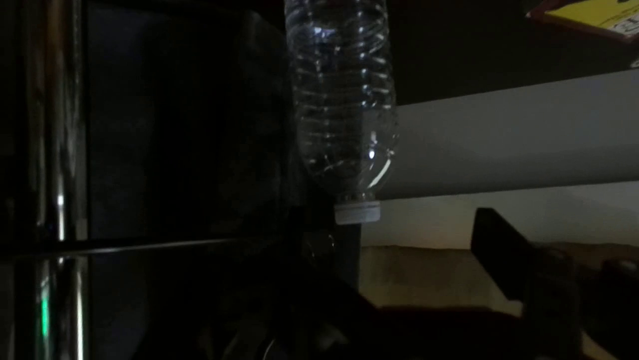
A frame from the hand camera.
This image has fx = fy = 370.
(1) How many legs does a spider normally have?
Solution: Eight legs
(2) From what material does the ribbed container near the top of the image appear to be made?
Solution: Plastic
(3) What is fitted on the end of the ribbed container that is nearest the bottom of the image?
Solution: A white cap
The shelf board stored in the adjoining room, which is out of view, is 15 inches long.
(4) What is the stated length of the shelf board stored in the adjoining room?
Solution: 15 inches
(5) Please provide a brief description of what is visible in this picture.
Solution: The picture shows a dimly lit scene in which a clear, ribbed bottle with a white cap points downwards, with dark surfaces and shiny metallic strips to the left and dark gripper parts at the lower right.
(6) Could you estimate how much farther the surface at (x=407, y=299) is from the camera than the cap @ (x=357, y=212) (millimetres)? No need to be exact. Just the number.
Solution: 489
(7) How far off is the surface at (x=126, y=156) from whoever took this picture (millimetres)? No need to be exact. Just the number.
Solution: 298
